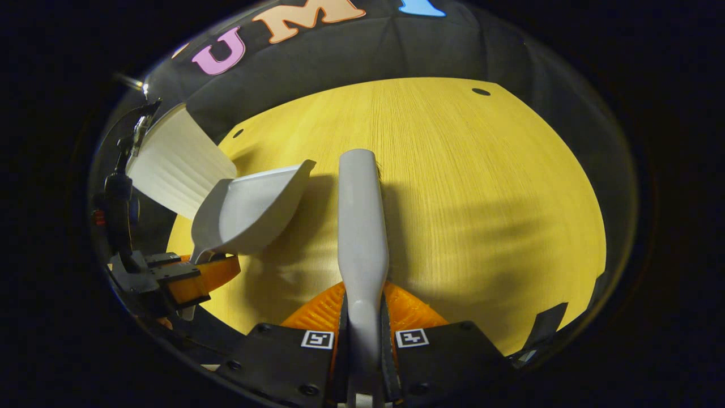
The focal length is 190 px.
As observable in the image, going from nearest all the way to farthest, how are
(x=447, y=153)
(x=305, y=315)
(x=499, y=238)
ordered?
1. (x=305, y=315)
2. (x=499, y=238)
3. (x=447, y=153)

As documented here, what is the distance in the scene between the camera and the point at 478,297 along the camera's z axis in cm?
14.1

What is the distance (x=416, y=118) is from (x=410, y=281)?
29.5 centimetres

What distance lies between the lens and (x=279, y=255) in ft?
0.709

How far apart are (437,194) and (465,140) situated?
0.436 ft

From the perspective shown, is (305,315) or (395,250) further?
(395,250)

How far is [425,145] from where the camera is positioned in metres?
0.237

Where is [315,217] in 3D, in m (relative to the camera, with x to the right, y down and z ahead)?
(-0.051, -0.006, 0.226)

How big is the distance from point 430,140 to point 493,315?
271mm

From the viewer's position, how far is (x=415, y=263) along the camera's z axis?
0.174 m

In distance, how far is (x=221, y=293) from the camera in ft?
0.696

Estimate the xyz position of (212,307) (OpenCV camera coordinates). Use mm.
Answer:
(-242, 162, 204)

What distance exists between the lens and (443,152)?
22.5 cm

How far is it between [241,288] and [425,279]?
23.7 cm

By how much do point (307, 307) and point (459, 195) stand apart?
198mm

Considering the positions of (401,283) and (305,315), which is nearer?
(305,315)

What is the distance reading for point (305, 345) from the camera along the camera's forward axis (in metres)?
0.060

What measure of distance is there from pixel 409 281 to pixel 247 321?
0.721 ft

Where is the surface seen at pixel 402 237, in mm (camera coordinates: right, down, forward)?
(47, 18, 189)

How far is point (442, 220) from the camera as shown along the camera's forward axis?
184 millimetres

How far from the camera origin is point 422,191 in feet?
0.675

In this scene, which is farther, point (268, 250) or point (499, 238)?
point (268, 250)

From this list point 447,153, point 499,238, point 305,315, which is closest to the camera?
point 305,315
